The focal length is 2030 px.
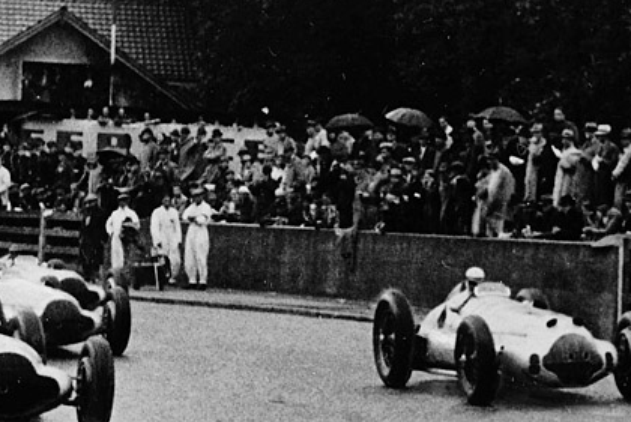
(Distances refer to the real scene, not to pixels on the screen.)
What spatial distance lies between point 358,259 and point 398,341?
41.7 ft

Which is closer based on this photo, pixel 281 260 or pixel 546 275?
pixel 546 275

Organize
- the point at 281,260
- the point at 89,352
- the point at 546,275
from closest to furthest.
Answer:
1. the point at 89,352
2. the point at 546,275
3. the point at 281,260

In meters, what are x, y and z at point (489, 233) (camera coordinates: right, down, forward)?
(2.37, 0.31, 27.98)

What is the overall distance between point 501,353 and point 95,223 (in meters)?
18.6

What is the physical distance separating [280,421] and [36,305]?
4.86 m

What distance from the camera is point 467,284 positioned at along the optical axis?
1791cm

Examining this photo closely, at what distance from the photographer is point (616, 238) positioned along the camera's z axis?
24202 mm

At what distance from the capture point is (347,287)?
102ft

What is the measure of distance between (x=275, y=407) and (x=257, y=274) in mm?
16358

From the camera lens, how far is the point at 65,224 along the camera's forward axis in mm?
36454

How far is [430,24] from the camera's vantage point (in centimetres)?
4662

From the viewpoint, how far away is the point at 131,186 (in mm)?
35089

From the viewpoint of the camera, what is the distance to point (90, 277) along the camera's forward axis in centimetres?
3434

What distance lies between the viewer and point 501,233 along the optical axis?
2780 cm

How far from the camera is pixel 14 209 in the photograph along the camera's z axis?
128ft

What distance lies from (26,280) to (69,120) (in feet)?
92.2

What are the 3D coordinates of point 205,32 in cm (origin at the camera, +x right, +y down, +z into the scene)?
(-291, -471, 5355)

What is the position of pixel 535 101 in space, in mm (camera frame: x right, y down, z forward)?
(4777, -2380, 44692)

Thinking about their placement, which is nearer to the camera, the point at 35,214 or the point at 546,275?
the point at 546,275

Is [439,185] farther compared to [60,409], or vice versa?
[439,185]

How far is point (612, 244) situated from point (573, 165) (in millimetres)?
2396

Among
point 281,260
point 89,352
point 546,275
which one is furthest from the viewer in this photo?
point 281,260
